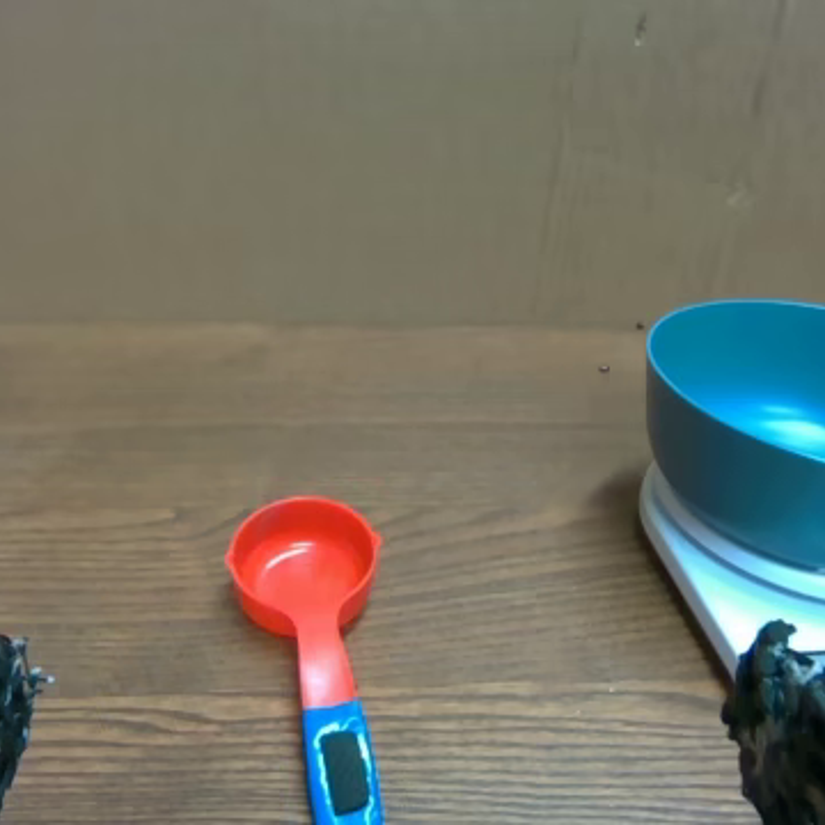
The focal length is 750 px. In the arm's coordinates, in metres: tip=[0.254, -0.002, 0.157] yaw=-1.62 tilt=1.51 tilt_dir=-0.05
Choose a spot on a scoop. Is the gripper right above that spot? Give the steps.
Scoop: pixel (305, 541)
Where the gripper would land: below the image
Gap right in the image: about -0.033 m
Gap up in the image: about 0.206 m
Image right, in the arm's axes = (cos(yaw), sin(yaw)) = (cos(-1.62), sin(-1.62)) = (-0.049, -0.999)
Image up, in the arm's axes = (-sin(yaw), cos(yaw)) = (0.999, -0.049)
Move = gap right * image right + gap up * image up = -0.033 * (-0.049, -0.999) + 0.206 * (0.999, -0.049) = (0.207, 0.023) m
Goal = tip + move = (0.254, -0.002) + (0.207, 0.023) = (0.461, 0.021) m
Distance to move = sqrt(0.207^2 + 0.023^2) = 0.208 m
Lined up (within 0.02 m)? 0.208 >= 0.02, so no
